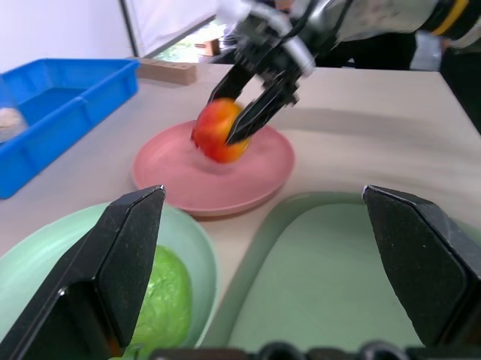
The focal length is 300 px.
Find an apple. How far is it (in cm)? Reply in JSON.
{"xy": [214, 123], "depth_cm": 30.4}
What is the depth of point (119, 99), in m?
0.540
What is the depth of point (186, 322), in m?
0.206
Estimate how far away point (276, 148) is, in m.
0.380
